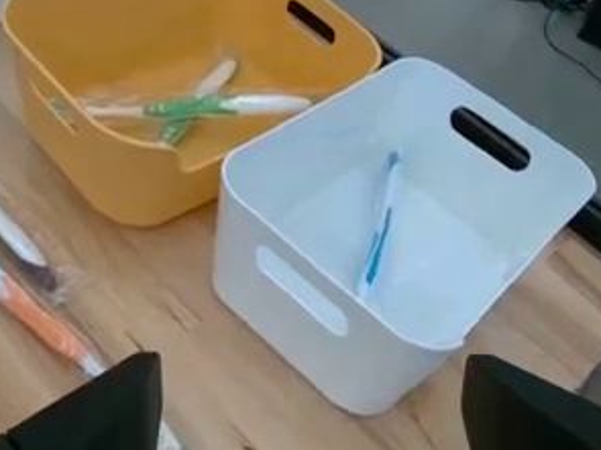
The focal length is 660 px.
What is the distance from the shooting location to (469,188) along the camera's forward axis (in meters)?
0.439

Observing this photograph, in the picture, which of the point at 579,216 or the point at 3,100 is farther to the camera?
the point at 579,216

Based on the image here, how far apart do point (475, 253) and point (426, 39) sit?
7.022 ft

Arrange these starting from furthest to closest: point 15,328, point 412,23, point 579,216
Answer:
1. point 412,23
2. point 579,216
3. point 15,328

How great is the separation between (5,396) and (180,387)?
3.20 inches

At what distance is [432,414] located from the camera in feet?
1.144

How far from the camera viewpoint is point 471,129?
1.412ft

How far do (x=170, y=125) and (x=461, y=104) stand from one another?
0.184 meters

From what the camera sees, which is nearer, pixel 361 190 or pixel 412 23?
pixel 361 190

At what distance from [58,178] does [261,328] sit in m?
0.155

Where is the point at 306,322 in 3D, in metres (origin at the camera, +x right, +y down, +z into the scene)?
(0.002, 0.046, 0.312)

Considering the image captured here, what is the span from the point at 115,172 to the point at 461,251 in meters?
0.222

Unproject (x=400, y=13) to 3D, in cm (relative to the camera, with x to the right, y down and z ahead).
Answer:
(35.9, -77.3, 251.4)

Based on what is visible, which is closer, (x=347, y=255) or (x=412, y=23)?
(x=347, y=255)

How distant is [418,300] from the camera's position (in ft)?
1.282

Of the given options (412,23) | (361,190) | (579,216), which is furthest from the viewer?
(412,23)

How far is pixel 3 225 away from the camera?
1.120 ft

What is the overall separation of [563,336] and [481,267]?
0.209ft

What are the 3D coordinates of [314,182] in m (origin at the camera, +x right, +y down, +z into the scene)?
(0.008, -0.026, 0.412)

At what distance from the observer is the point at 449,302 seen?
1.303 feet

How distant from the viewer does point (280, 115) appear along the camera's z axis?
0.444m

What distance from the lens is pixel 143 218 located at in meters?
0.366

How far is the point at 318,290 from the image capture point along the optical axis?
31.6 centimetres
